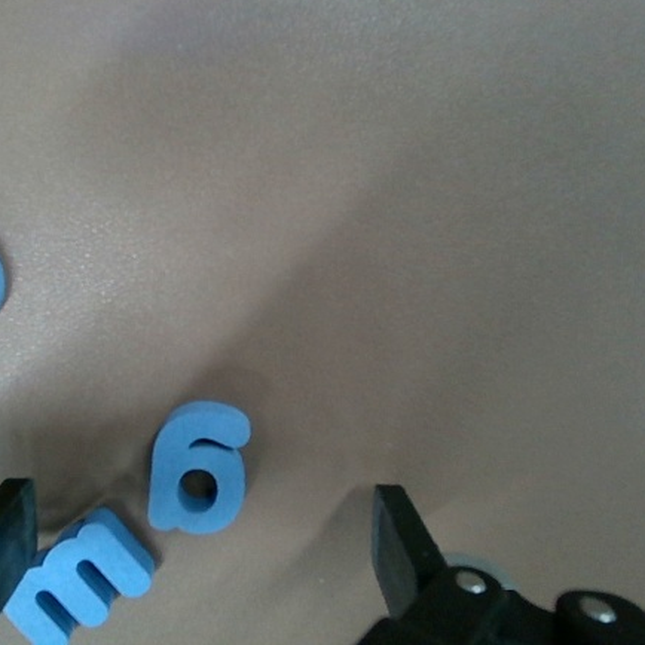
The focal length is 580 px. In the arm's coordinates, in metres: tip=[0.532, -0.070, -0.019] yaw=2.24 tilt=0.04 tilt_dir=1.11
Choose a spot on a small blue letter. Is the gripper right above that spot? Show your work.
Small blue letter: pixel (95, 562)
Where the gripper would land: (204, 512)
Offset right in the picture ≈ -0.027 m
Offset up in the picture ≈ -0.004 m
Picture right, in the arm's axes = (cos(yaw), sin(yaw)) = (cos(2.24), sin(2.24)) = (-0.620, 0.784)
Picture up, in the arm's axes = (-sin(yaw), cos(yaw)) = (-0.784, -0.620)
Move = offset right × picture right + offset up × picture up = -0.027 × (-0.620, 0.784) + (-0.004) × (-0.784, -0.620) = (0.020, -0.019) m
Target = tip + move = (0.532, -0.070) + (0.020, -0.019) = (0.552, -0.089) m
Length of the move = √(0.020² + (-0.019)²) = 0.028 m
Lined up (within 0.02 m)? 0.028 ≥ 0.02, so no
